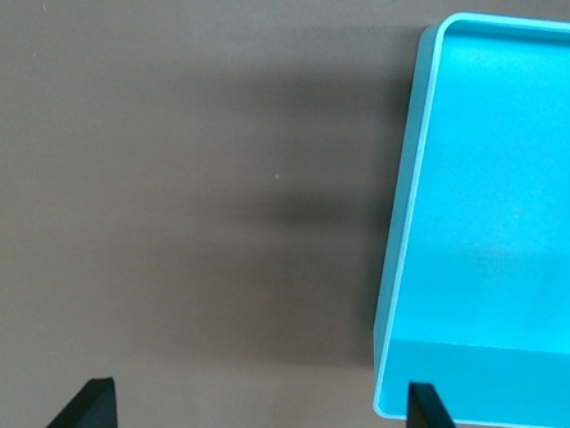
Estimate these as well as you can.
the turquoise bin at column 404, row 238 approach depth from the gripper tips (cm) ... 20
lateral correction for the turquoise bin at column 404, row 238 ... right
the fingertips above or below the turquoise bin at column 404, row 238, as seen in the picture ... below
